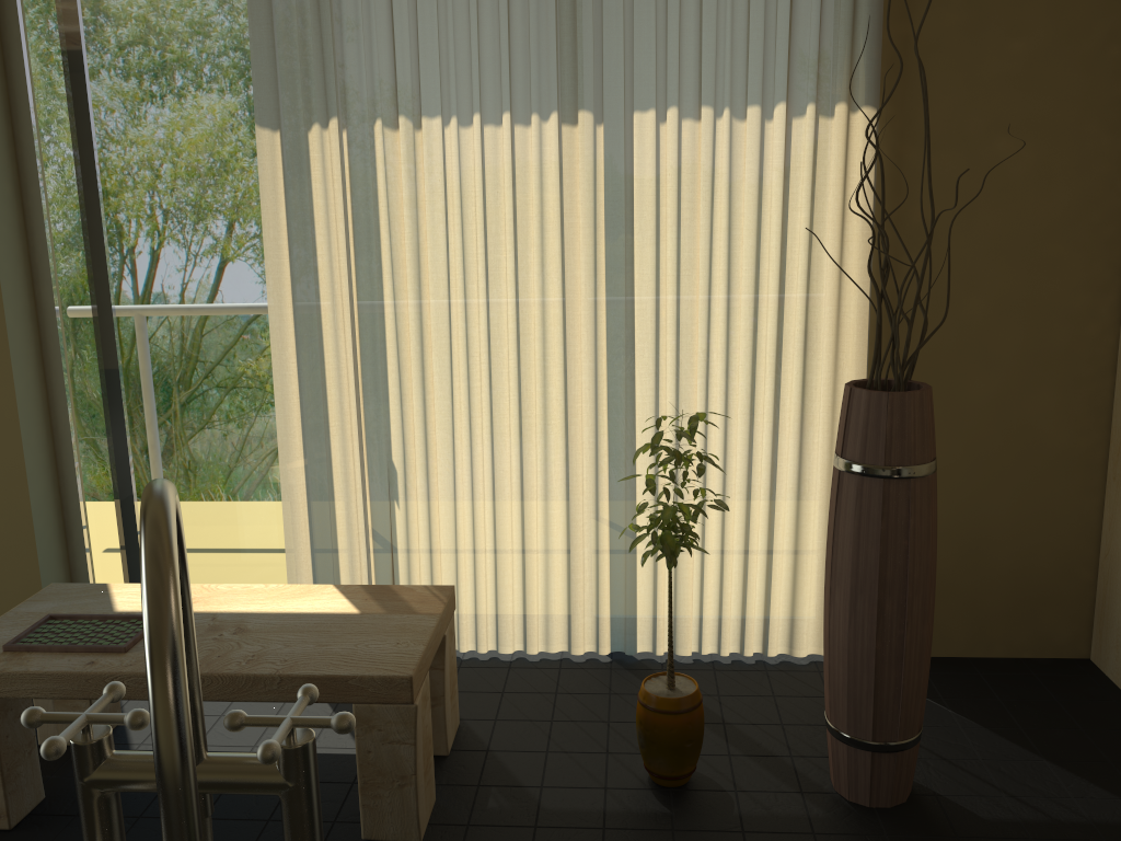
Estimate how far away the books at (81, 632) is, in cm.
231.3
